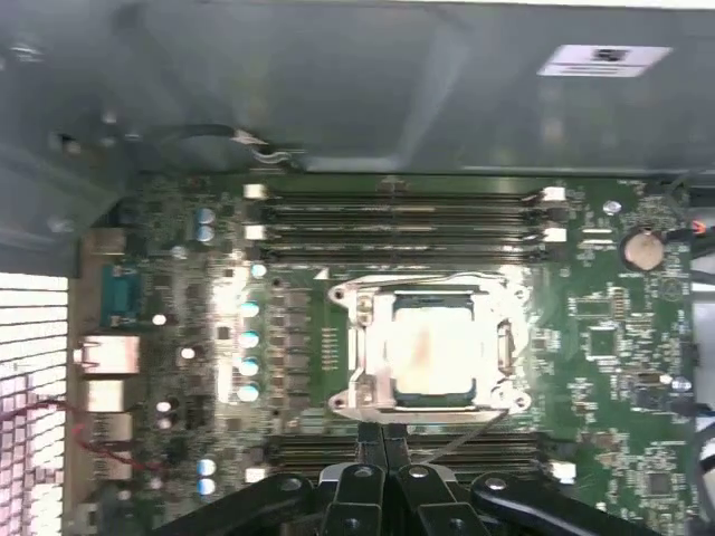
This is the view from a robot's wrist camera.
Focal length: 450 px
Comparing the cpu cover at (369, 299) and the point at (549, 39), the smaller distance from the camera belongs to the point at (549, 39).
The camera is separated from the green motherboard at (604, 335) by 235 mm.
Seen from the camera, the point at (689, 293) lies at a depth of 238 mm.
